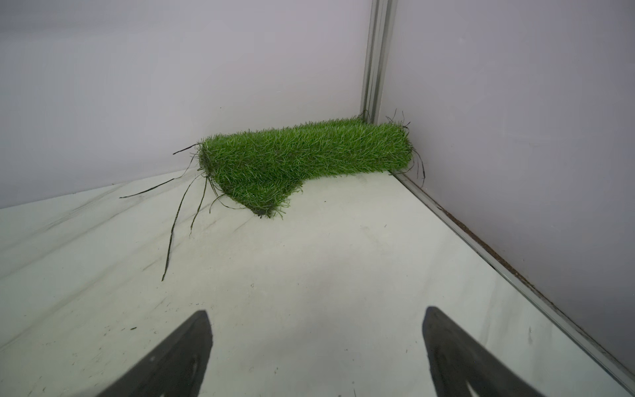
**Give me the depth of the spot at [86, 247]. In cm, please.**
About 27.5 cm from the camera.

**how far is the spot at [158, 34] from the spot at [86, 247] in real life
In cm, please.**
My estimate is 28.0 cm.

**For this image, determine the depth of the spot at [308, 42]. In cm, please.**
About 38.7 cm from the camera.

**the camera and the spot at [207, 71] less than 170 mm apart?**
nope

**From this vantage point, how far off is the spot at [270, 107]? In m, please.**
Somewhere near 0.424 m.

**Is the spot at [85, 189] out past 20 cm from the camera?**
yep

